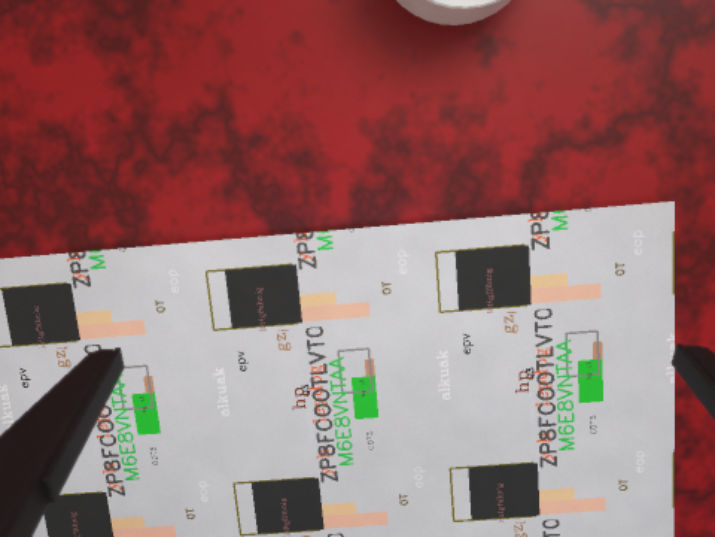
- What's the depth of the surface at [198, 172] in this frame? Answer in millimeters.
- Maybe 233 millimeters.
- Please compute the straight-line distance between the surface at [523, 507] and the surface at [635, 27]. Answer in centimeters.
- The distance is about 18.2 centimeters.
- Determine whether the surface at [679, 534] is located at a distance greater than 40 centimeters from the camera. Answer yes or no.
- no
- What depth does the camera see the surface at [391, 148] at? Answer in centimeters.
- Depth: 23.0 centimeters.
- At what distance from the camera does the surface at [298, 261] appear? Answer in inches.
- It's about 9.3 inches away.
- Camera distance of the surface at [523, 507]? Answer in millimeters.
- Roughly 251 millimeters.
